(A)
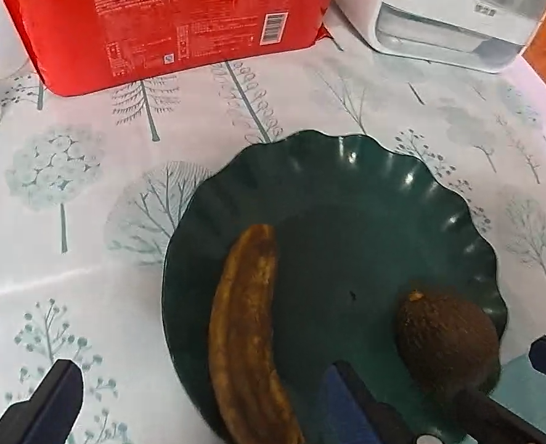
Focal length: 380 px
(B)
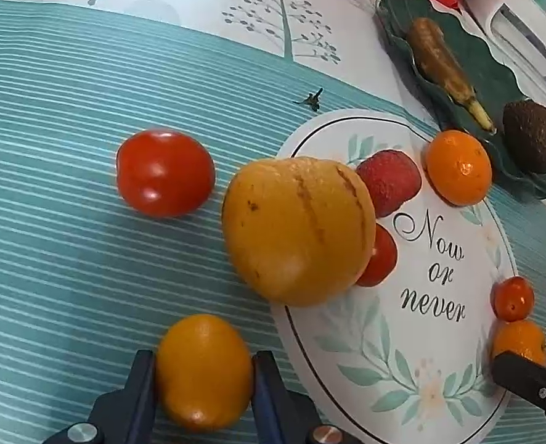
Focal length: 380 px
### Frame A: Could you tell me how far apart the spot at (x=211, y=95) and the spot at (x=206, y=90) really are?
0.3 in

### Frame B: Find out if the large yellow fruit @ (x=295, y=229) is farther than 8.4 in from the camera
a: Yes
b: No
b

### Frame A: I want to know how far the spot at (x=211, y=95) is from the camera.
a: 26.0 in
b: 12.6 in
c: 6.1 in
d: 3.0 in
b

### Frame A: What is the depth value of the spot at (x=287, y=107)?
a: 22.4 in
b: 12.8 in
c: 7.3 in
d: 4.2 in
b

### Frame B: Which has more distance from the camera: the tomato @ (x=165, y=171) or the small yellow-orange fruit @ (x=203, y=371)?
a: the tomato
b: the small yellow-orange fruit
a

